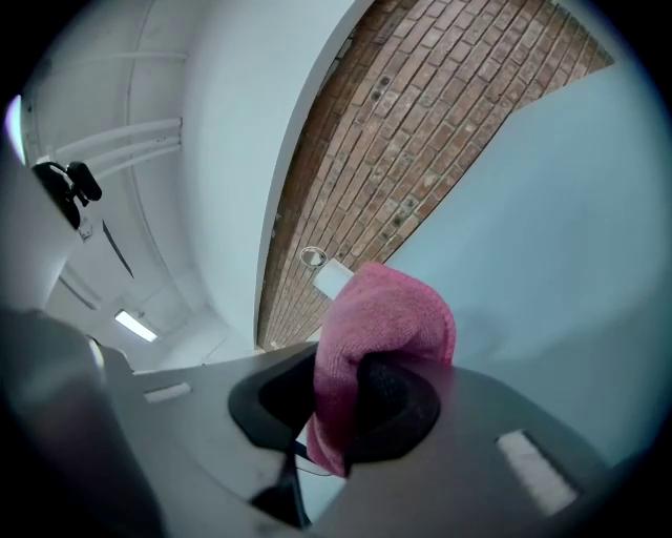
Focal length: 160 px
Is the point at (463, 298) nearer the camera than the point at (374, 205) is? Answer yes or no. Yes.
the depth at the point at (336, 405)? I need it in metres. Just the number. 0.079
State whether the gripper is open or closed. Closed on a pink cloth
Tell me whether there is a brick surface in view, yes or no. Yes
Straight-line distance, the cloth at (383, 314) to the point at (251, 275)? I need it in metres. Just the number. 1.370
I need to know which is nearer the camera, the cloth at (383, 314) or the point at (251, 275). cloth at (383, 314)
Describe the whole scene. A gripper with black fingertips holds a pink cloth in a room seen through a wide fisheye lens. Behind it are a brick surface and smooth pale blue and white surfaces. On the left, a white ceiling with pipes and a lit rectangular light is visible.
